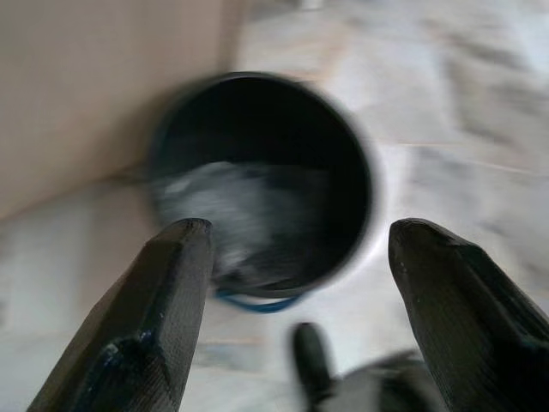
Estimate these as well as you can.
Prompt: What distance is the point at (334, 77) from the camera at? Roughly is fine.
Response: approx. 833 millimetres

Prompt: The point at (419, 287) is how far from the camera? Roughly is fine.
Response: approx. 84 millimetres

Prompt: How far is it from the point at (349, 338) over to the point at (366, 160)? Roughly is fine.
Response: approx. 364 millimetres

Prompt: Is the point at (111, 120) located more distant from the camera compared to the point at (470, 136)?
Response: no

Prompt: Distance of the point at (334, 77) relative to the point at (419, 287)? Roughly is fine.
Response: approx. 826 millimetres

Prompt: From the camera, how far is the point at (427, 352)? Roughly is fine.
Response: approx. 79 millimetres

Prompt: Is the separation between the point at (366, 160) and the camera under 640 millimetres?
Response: yes

